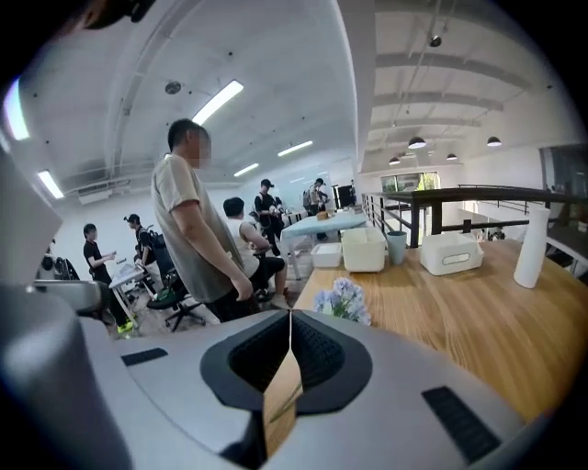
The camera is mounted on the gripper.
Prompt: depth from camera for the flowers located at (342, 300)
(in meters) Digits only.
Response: 0.28

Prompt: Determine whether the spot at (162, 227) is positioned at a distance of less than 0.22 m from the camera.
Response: No

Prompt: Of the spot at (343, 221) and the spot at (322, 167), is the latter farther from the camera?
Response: Yes

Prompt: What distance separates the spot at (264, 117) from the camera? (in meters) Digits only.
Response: 3.08

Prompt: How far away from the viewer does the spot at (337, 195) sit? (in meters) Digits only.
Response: 3.01

